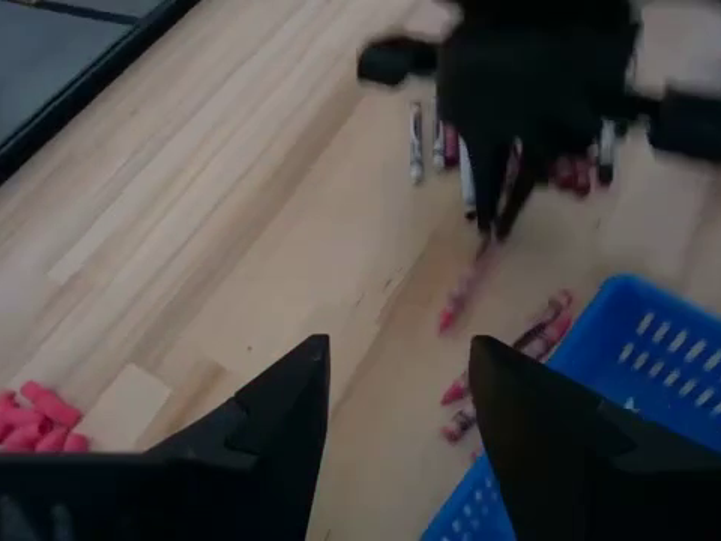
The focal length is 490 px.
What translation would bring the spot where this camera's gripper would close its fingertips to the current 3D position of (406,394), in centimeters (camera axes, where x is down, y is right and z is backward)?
(4.6, 1.4, -14.9)

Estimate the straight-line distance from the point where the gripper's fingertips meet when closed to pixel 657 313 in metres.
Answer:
0.148

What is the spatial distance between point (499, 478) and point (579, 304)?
0.658ft

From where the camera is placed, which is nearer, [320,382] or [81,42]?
[320,382]

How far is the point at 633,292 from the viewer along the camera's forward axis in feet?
0.673

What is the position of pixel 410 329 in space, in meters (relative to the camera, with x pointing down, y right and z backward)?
(0.034, 0.029, -0.277)

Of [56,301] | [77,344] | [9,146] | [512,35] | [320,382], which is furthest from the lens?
[9,146]

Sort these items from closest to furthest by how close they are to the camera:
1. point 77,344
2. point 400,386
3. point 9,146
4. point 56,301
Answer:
point 400,386, point 77,344, point 56,301, point 9,146

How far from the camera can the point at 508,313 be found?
10.65 inches

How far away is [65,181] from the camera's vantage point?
417 mm

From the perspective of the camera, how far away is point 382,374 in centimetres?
26.6

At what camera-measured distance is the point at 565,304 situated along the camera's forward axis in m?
0.263

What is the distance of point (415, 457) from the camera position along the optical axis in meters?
0.240

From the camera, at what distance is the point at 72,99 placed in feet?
1.525

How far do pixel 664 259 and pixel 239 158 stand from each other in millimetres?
302

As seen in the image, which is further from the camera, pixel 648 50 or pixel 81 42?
pixel 81 42

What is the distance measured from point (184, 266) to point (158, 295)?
0.026m

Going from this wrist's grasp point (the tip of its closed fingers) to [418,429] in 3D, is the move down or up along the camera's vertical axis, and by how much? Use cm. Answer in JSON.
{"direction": "down", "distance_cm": 6.1}

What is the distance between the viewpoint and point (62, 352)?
319 millimetres

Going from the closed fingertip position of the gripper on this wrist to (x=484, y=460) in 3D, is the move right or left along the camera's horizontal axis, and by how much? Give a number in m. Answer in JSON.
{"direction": "right", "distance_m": 0.036}

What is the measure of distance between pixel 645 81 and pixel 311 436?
372 mm

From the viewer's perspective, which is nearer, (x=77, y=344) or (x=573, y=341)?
(x=573, y=341)

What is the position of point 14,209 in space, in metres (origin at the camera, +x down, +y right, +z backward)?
(-0.052, -0.294, -0.410)

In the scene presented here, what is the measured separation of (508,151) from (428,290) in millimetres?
91

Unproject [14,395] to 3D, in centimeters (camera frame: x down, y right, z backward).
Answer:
(8.0, -22.0, -30.5)

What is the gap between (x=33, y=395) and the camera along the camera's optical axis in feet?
0.957

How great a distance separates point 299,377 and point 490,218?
0.234 m
